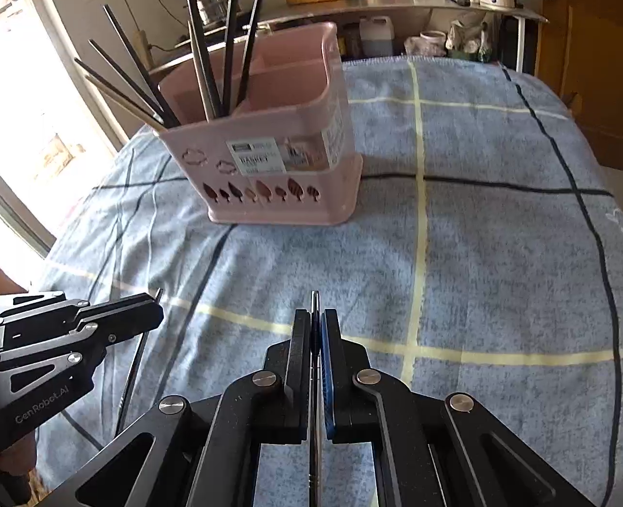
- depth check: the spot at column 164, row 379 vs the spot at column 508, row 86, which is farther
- The spot at column 508, row 86, it's more distant.
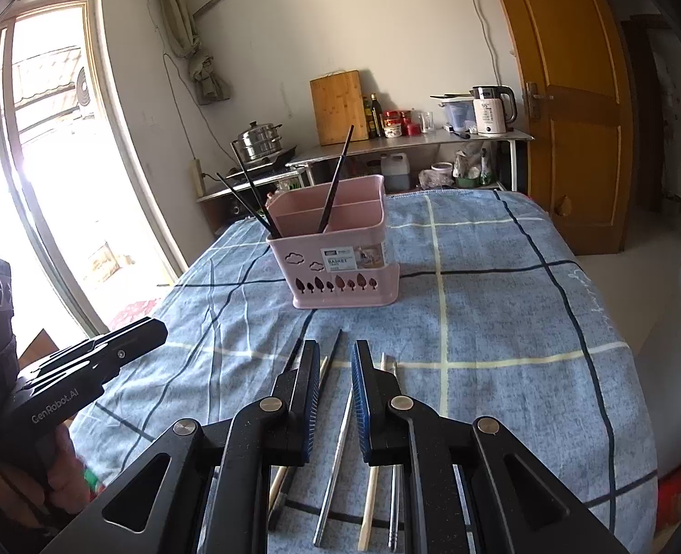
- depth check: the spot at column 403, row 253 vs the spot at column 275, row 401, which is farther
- The spot at column 403, row 253, it's more distant.
